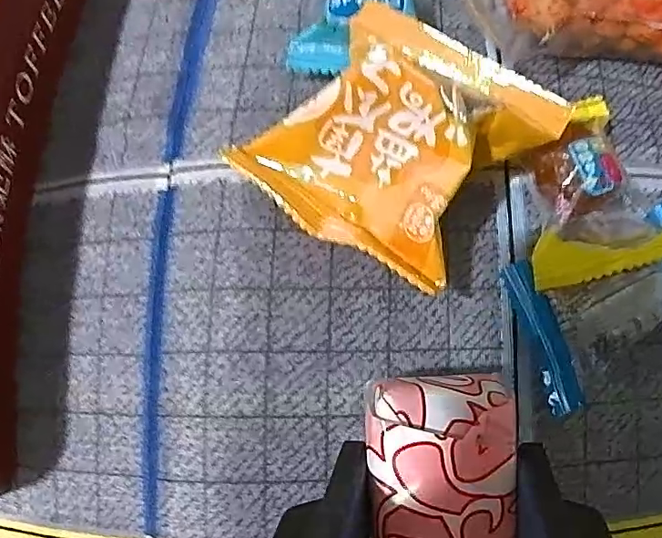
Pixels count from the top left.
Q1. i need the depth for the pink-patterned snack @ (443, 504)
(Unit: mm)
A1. 100 millimeters, roughly.

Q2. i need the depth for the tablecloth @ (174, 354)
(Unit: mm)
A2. 152 millimeters, roughly.

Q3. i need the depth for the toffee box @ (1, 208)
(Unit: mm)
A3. 152 millimeters, roughly.

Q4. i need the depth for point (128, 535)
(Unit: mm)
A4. 139 millimeters, roughly.

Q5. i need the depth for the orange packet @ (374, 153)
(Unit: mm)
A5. 137 millimeters, roughly.

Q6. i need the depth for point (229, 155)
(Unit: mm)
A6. 149 millimeters, roughly.

